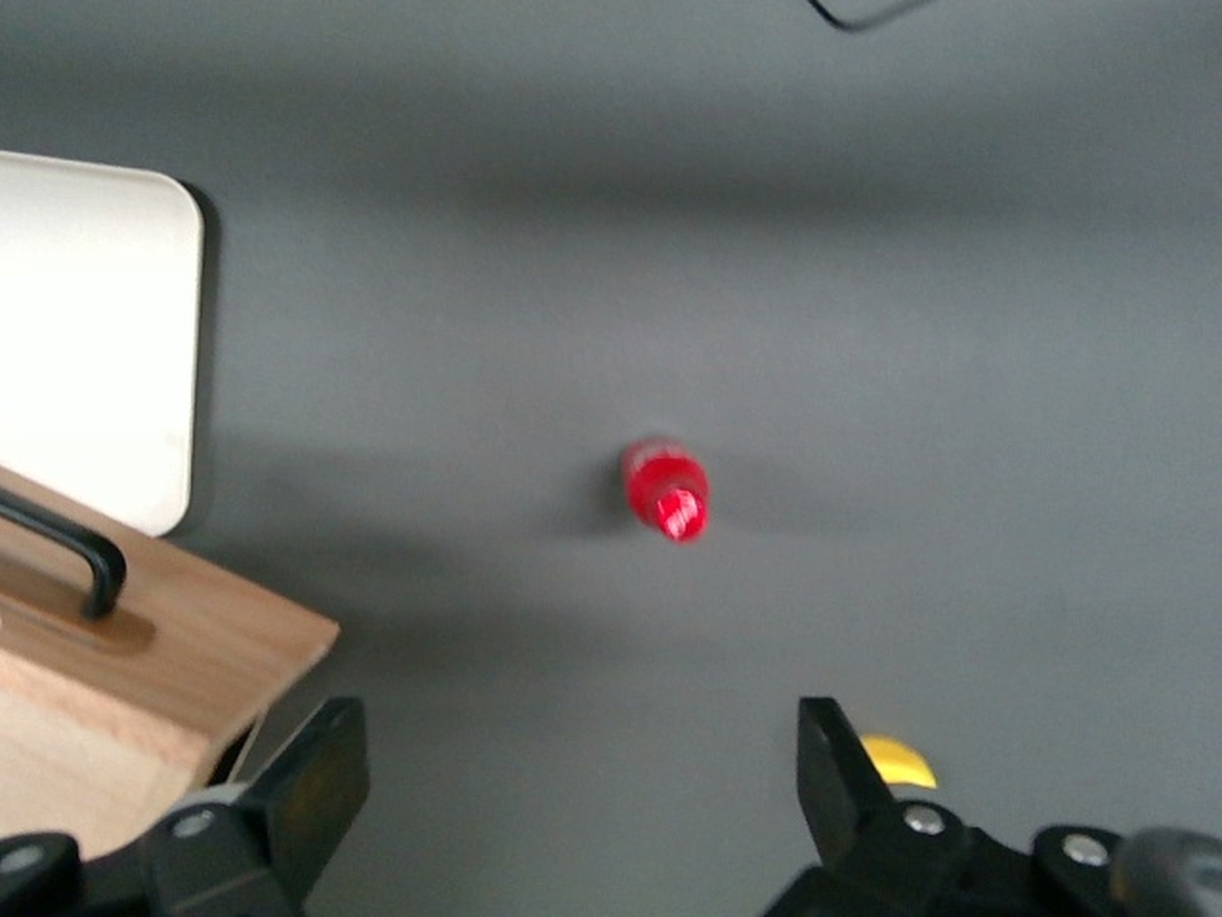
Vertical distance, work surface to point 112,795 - 290 millimeters
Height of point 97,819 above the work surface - 283 millimeters
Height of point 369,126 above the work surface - 0 millimeters
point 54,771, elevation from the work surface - 290 millimeters
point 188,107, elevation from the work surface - 0 millimeters
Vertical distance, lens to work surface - 573 millimeters
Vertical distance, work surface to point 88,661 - 289 millimeters
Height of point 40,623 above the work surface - 281 millimeters
